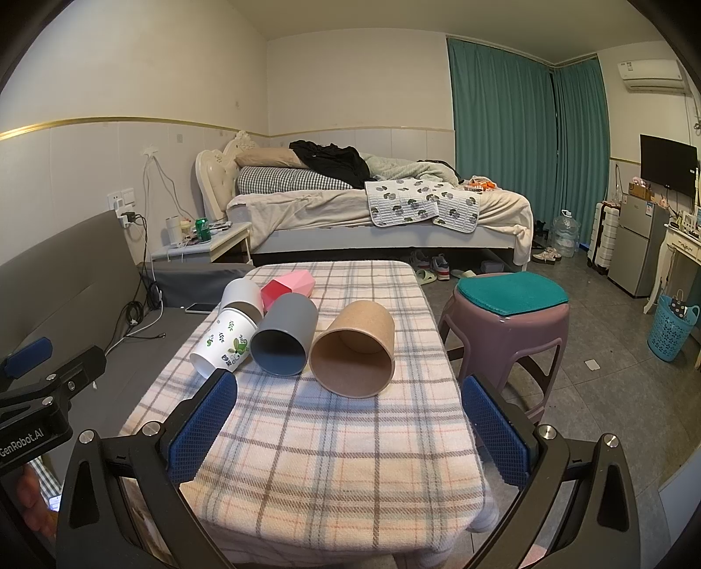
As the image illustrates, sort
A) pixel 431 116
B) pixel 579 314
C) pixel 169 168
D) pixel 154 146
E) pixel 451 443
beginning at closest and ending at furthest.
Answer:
pixel 451 443 < pixel 154 146 < pixel 169 168 < pixel 579 314 < pixel 431 116

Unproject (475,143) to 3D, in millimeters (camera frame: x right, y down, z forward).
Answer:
(1442, -1728, 2506)

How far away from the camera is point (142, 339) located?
0.692 metres

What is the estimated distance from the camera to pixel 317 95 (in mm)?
2369

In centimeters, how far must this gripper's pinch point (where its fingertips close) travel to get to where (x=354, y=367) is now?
19.0

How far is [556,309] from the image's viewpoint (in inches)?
19.16

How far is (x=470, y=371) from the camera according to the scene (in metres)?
0.546

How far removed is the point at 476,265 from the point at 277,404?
1.870m

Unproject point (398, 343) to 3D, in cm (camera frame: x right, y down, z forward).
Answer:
(6.5, 6.6, 35.9)

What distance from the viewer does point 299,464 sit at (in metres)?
0.204

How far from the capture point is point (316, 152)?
1674mm

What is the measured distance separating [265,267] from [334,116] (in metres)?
2.617

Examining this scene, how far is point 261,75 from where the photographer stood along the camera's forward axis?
6.953 feet

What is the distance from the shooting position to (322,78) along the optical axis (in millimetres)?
2271

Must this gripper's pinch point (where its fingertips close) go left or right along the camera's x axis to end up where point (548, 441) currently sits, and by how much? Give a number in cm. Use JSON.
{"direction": "right", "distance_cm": 5.7}

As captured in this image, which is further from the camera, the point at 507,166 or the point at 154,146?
the point at 507,166

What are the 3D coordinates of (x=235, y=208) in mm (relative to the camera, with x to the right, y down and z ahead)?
(-709, -534, 1508)

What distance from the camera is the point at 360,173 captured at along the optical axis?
1.656 m

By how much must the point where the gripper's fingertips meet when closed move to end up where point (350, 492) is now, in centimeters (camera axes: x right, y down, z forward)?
(-0.1, 12.5, 4.8)

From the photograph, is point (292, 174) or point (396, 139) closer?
point (292, 174)

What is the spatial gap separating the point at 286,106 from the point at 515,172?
2.787 metres

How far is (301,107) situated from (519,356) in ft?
10.097

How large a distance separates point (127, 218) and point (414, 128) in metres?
2.781

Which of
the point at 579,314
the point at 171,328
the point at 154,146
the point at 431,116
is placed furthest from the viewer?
the point at 431,116

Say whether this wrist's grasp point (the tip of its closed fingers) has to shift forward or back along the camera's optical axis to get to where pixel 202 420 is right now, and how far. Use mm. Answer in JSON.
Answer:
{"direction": "back", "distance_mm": 56}

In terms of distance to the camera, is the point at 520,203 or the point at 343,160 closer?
the point at 520,203

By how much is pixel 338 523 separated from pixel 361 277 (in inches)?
18.27
